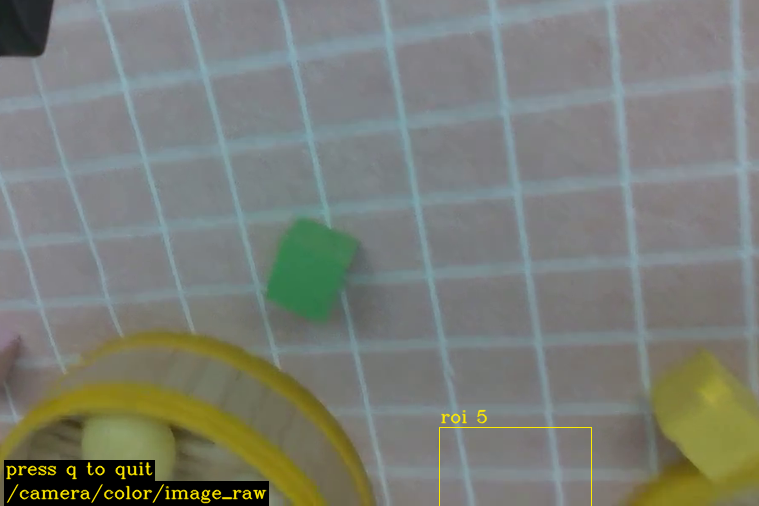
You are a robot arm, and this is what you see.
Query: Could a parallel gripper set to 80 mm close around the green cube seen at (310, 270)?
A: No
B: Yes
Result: B: Yes
